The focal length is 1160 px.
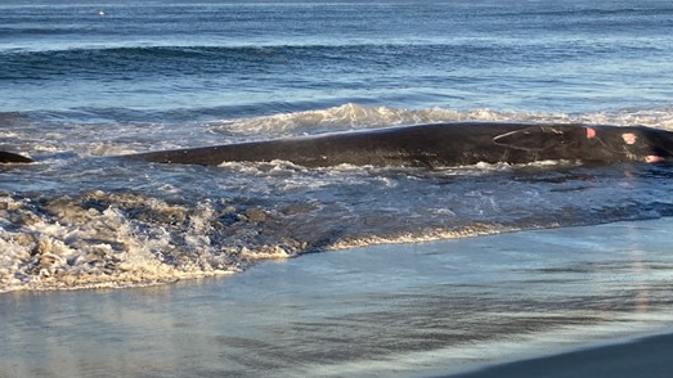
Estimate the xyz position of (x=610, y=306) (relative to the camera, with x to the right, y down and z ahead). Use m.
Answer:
(1.34, 0.57, 5.63)

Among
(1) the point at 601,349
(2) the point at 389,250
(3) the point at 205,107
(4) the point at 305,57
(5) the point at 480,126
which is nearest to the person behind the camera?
(1) the point at 601,349

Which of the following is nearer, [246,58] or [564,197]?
[564,197]

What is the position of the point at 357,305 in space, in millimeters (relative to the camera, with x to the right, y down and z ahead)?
(104, 589, 5872)

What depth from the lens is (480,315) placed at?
5.55m

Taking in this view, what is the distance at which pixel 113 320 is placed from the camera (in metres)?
5.67

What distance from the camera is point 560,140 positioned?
11451mm

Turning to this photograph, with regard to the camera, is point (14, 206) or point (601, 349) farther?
point (14, 206)

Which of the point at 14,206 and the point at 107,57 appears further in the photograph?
the point at 107,57

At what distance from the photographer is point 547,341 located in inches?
197

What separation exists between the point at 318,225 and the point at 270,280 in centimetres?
171

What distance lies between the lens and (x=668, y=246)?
7405mm

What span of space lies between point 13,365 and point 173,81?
68.7 ft

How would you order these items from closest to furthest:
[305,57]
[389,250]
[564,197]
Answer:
[389,250] → [564,197] → [305,57]

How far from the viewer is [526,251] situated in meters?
7.39

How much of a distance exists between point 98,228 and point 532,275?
2919 mm

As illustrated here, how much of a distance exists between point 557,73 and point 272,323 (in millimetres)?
22259

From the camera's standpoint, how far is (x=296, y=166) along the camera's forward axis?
429 inches

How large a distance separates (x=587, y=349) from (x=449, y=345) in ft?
1.93

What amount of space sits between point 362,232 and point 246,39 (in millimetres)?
35537

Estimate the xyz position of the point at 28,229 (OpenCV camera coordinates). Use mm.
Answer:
(-1991, 263, 7578)

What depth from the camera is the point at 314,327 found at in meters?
5.39

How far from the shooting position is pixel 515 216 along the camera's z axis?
8.66m
